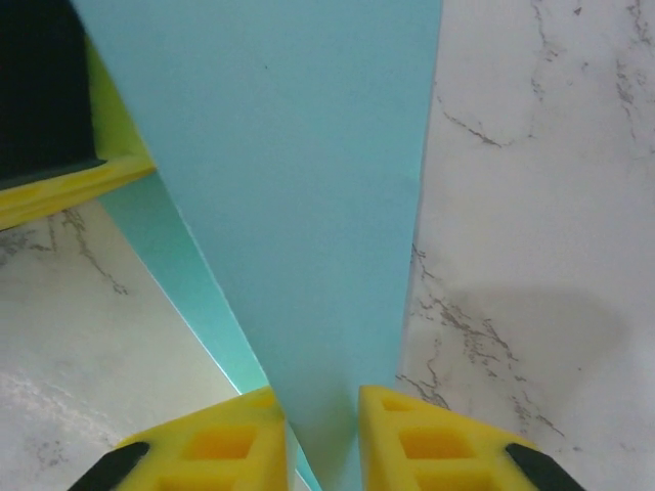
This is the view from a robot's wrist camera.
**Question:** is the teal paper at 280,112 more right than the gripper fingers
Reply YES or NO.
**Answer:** NO.

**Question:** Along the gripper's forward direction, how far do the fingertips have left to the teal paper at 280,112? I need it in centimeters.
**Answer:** It's 4.1 centimeters.

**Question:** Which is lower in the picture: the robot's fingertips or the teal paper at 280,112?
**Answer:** The robot's fingertips are lower in the picture.

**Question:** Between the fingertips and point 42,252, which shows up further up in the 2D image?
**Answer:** In the 2D image, point 42,252 appears further up.

